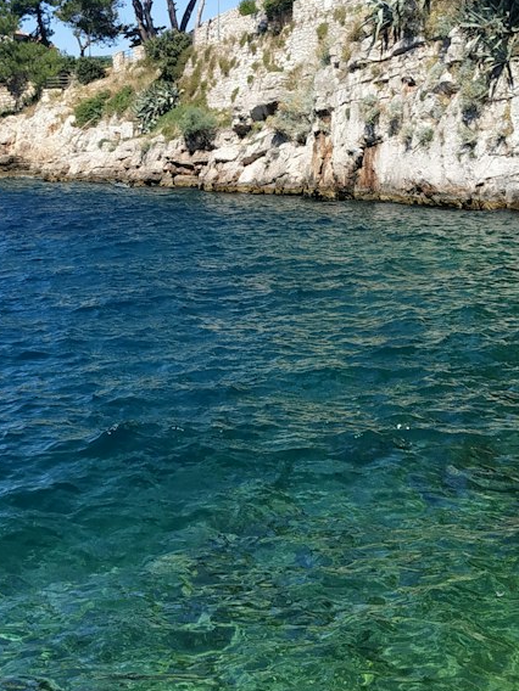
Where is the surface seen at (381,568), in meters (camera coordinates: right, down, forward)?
(0.89, 1.65, 7.35)

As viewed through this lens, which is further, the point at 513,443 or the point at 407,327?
the point at 407,327

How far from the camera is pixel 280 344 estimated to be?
1393 centimetres

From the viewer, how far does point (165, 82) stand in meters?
45.2

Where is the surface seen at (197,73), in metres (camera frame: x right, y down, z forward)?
(-3.04, -13.64, 44.17)

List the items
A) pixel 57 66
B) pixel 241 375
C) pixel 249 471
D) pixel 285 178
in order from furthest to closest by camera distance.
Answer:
pixel 57 66 > pixel 285 178 > pixel 241 375 > pixel 249 471

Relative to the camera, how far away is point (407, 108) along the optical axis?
3216 cm

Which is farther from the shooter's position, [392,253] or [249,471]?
[392,253]

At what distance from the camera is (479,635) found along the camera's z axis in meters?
6.46

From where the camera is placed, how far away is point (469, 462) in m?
9.49

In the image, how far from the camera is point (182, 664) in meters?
6.09

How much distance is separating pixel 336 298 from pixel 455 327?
2773mm

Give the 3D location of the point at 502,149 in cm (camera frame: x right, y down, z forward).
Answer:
(754, -626, 2912)

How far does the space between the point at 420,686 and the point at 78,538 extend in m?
3.18

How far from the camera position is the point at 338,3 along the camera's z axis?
36715mm

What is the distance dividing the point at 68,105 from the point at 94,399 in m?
42.9

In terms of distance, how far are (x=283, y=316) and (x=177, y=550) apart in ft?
27.4

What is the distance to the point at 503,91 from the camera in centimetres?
2936

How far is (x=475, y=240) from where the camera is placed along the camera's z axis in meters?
22.9

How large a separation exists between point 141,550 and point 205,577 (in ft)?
2.33

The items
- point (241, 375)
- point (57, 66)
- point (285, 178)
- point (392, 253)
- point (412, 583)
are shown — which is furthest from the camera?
point (57, 66)

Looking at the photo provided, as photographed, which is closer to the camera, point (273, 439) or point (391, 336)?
point (273, 439)

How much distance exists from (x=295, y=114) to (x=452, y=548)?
30.8 meters
